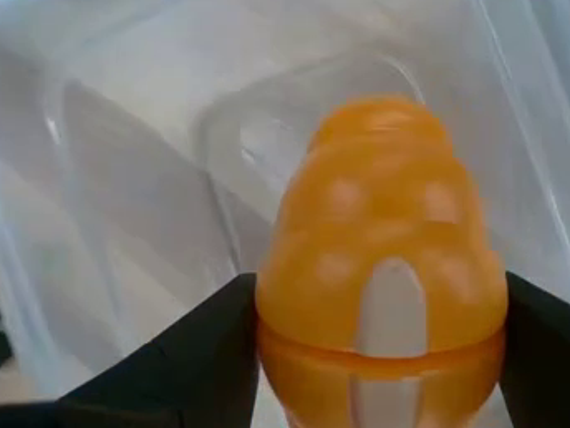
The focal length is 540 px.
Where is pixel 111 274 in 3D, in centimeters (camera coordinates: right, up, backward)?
(-6.3, -2.2, -20.2)

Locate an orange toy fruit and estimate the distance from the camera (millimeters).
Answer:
(381,279), 77 millimeters

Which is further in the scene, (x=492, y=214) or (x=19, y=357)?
(x=19, y=357)

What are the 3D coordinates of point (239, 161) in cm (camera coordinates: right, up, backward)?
(-1.5, 1.8, -18.9)

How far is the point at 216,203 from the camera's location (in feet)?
0.63

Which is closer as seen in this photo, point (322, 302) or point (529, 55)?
point (322, 302)

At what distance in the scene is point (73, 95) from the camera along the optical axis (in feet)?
0.66

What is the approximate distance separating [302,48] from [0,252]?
137 millimetres

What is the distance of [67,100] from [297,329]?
6.09 inches

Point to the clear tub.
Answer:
(55, 121)

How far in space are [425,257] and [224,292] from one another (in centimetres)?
3.8

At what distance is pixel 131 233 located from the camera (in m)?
0.20

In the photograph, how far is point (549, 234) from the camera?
169 mm

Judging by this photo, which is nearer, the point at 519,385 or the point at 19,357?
the point at 519,385

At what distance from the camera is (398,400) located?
0.08 metres

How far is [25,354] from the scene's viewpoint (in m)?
0.21

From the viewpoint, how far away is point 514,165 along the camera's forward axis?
0.17 metres

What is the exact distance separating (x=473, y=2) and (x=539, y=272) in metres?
0.09

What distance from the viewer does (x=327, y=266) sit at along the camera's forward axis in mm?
80
